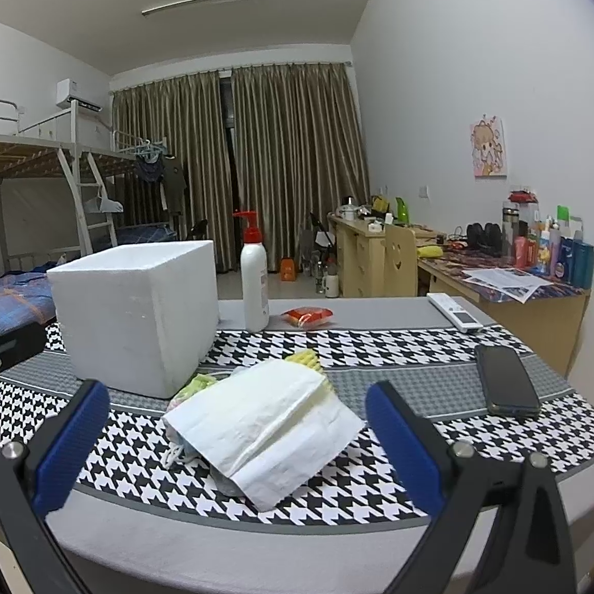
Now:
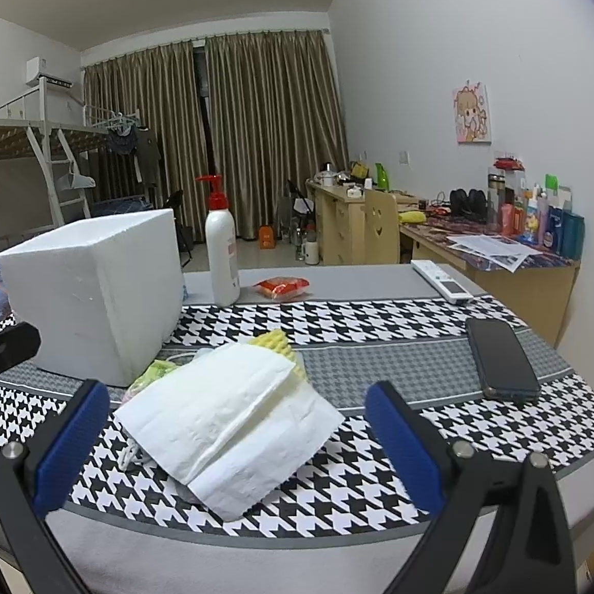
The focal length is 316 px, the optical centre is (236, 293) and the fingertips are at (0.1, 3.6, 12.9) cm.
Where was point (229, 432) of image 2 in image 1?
[268, 432]
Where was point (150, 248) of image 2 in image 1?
[194, 275]
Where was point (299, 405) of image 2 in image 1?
[327, 412]
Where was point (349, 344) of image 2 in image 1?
[369, 368]
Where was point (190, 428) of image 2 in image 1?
[236, 428]
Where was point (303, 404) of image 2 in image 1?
[330, 411]
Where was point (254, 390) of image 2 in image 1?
[291, 397]
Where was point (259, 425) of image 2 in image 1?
[293, 428]
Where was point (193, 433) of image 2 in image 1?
[238, 432]
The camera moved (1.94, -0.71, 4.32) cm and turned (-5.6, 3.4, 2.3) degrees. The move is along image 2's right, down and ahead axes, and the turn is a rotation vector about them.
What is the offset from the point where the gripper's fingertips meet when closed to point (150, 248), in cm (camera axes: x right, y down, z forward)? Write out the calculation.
Same point in image 1: (194, 275)
Lens distortion: too large to triangulate
Depth ≈ 34.6 cm
Right of the camera ≈ -9.7 cm
Down from the camera ≈ -5.1 cm
Offset = (right, down, depth) - fingertips = (-9.7, -5.1, 34.6) - (0.1, 3.6, 12.9) = (-9.8, -8.7, 21.7) cm
Between the fingers? no
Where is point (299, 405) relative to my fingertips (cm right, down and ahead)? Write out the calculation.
Same point in image 1: (327, 412)
Lens distortion: too large to triangulate
Depth ≈ 20.8 cm
Right of the camera ≈ 4.4 cm
Down from the camera ≈ 7.9 cm
Offset = (right, down, depth) - fingertips = (4.4, 7.9, 20.8) - (0.1, 3.6, 12.9) = (4.3, 4.3, 7.9) cm
Between the fingers? no
